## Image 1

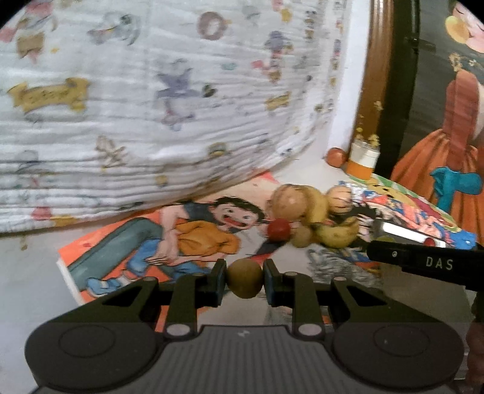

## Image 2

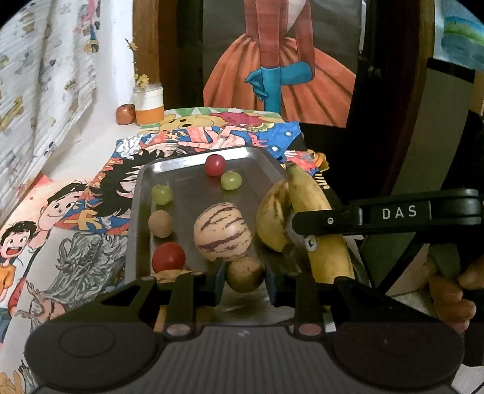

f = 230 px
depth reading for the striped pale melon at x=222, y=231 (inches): 6.9
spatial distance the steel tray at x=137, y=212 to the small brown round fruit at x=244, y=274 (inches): 6.4
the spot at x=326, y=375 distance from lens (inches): 1.5
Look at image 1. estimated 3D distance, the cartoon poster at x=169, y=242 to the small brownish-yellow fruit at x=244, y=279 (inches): 4.9
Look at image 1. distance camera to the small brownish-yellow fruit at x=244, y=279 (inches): 5.3
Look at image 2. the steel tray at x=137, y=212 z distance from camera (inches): 9.2
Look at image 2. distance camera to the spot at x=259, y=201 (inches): 10.7
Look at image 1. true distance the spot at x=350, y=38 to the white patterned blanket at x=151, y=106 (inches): 27.5
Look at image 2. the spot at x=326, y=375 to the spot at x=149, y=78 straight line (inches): 27.5
